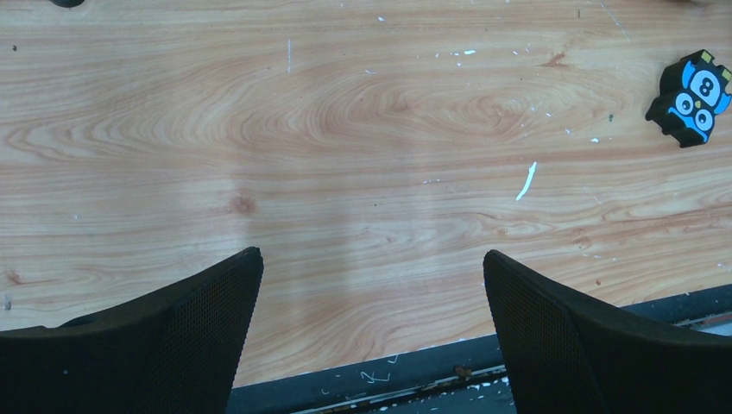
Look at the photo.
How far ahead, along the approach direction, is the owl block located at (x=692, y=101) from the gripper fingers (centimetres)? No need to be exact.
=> 18 centimetres.
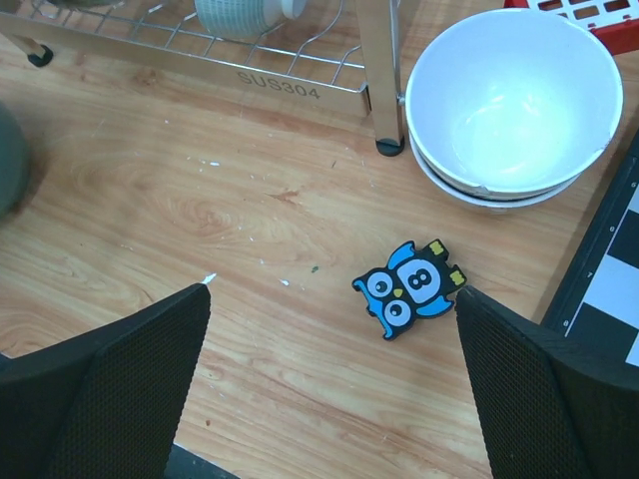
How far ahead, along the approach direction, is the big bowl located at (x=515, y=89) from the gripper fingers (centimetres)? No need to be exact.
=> 18 centimetres.
